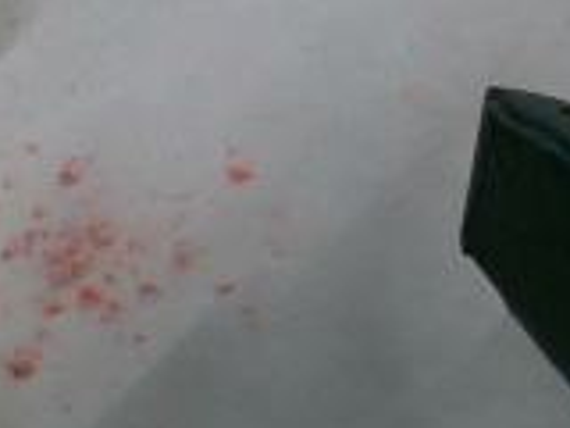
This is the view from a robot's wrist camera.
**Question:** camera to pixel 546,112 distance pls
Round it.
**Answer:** 4 in

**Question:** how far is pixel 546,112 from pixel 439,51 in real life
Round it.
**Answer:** 2 in

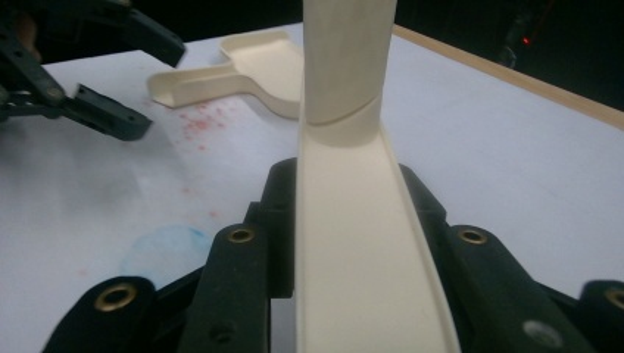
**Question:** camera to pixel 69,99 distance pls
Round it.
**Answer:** 7 in

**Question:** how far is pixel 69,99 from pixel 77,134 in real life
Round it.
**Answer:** 3 in

